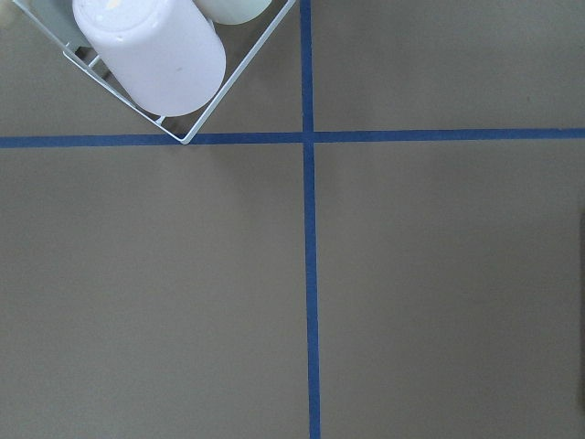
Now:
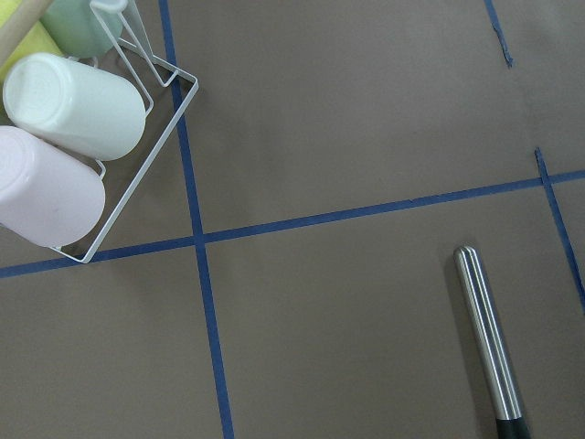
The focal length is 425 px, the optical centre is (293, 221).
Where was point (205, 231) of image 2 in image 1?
[315, 129]
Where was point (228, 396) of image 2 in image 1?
[317, 308]
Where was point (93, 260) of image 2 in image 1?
[193, 142]
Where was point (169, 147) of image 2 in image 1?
[288, 23]
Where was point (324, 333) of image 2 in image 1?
[429, 263]
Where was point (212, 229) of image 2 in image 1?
[324, 127]
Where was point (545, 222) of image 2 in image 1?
out of view
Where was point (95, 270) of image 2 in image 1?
[194, 153]
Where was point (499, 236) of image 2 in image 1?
out of view
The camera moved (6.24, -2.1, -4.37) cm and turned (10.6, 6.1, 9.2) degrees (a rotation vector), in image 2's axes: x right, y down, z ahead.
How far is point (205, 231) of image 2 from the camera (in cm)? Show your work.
Match in image 1: (315, 129)
Lens distortion: small
Corrected for the turn = (315, 129) rotated by (-10.6, -6.1, -9.2) degrees = (261, 210)
Parallax in x = 261 − 205 = 56 px
Pixels from centre = 261 − 293 = -32 px
Depth = (focal length × move right − pixels from centre × move ahead) ÷ parallax = (425 × 6.24 − (-32) × (-4.37)) ÷ 56 = (2652 − 139.84) ÷ 56 = 2512.16 ÷ 56 = 44.9 cm
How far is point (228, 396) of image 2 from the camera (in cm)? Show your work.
Match in image 1: (317, 308)
Lens distortion: small
Corrected for the turn = (317, 308) rotated by (-10.6, -6.1, -9.2) degrees = (293, 392)
Parallax in x = 293 − 228 = 65 px
Pixels from centre = 293 − 293 = 0 px
Depth = (focal length × move right − pixels from centre × move ahead) ÷ parallax = (425 × 6.24 − 0 × (-4.37)) ÷ 65 = (2652 − 0) ÷ 65 = 2652 ÷ 65 = 40.8 cm
